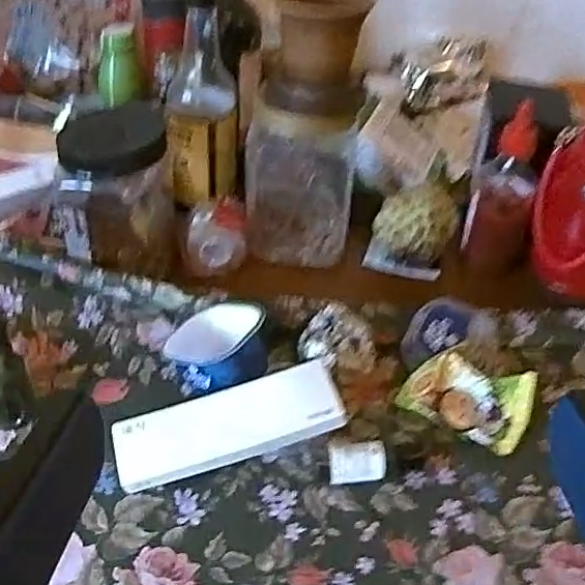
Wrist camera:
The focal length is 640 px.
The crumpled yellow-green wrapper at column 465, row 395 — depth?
approx. 45.2 cm
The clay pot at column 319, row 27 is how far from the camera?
approx. 47.9 cm
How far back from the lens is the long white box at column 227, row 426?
approx. 40.3 cm
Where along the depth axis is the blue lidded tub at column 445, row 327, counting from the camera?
approx. 50.4 cm
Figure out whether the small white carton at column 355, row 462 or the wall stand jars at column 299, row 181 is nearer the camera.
the small white carton
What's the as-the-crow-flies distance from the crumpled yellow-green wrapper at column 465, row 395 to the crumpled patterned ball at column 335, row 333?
approx. 10.7 cm
